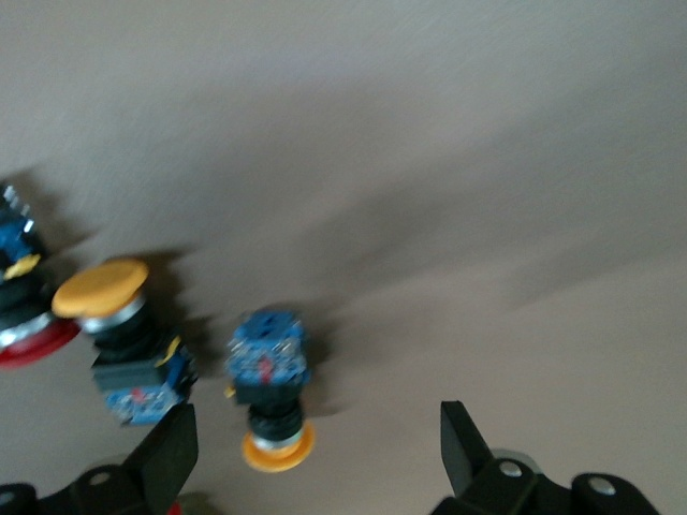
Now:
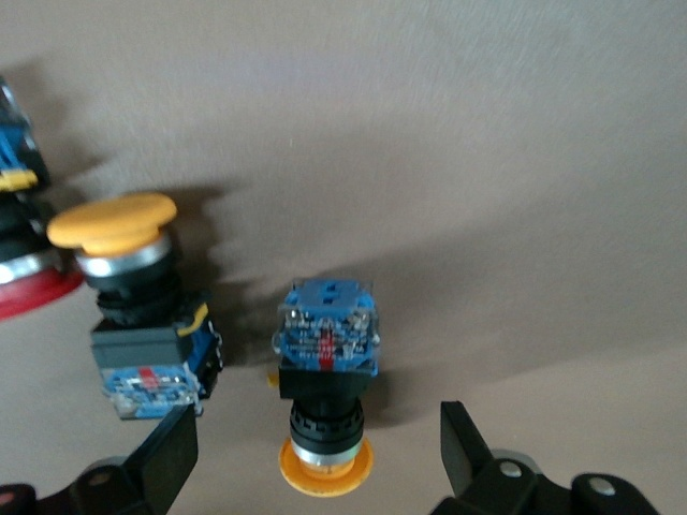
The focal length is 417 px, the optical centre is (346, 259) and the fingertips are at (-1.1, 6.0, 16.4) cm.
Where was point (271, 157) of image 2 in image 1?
[215, 227]
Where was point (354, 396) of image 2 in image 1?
[292, 398]
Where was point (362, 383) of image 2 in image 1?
[296, 389]
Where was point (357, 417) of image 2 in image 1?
[297, 413]
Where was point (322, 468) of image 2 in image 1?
[274, 450]
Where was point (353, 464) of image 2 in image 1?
[299, 444]
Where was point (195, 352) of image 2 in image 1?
[172, 373]
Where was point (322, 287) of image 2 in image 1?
[263, 320]
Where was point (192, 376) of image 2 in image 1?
[171, 390]
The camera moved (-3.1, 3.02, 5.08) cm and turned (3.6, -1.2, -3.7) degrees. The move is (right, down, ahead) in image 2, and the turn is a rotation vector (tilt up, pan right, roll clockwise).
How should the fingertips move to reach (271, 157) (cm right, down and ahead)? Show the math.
Same point in image 1: (215, 227)
Lens distortion: small
With the camera's turn undone = (215, 227) rotated by (-3.6, 1.2, 3.7) degrees = (226, 245)
Parallax in y = 245 - 157 = 88 px
Pixels from centre = 245 - 259 = -14 px
Depth = (focal length · move down - pixels from centre · move ahead) / parallax = (417 · 3.02 - (-14) · 5.08) / 88 = (1259.34 - (-71.12)) / 88 = 1330.46 / 88 = 15.1 cm
Right of the camera = (x - centre x) · depth / focal length = (271 - 346) · 15.1 / 417 = -2.7 cm
Down from the camera = (y - centre y) · depth / focal length = (157 - 259) · 15.1 / 417 = -3.7 cm
Offset = (right, down, depth) - fingertips = (-2.7, -3.7, 15.1) - (-1.1, 6.0, 16.4) = (-1.6, -9.7, -1.3) cm
Would closing now pinch that exact spot? no
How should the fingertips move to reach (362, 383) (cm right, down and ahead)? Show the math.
Same point in image 1: (296, 389)
Lens distortion: small
With the camera's turn undone = (296, 389) rotated by (-3.6, 1.2, 3.7) degrees = (295, 415)
Parallax in x = 295 - 362 = -67 px
Pixels from centre = 295 - 346 = -51 px
Depth = (focal length · move right - pixels from centre · move ahead) / parallax = (417 · (-3.1) - (-51) · 5.08) / (-67) = (-1292.7 - (-259.08)) / (-67) = -1033.62 / (-67) = 15.4 cm
Right of the camera = (x - centre x) · depth / focal length = (362 - 346) · 15.4 / 417 = 0.6 cm
Down from the camera = (y - centre y) · depth / focal length = (383 - 259) · 15.4 / 417 = 4.6 cm
Offset = (right, down, depth) - fingertips = (0.6, 4.6, 15.4) - (-1.1, 6.0, 16.4) = (1.7, -1.4, -1.0) cm
Would closing now pinch that exact spot? maybe
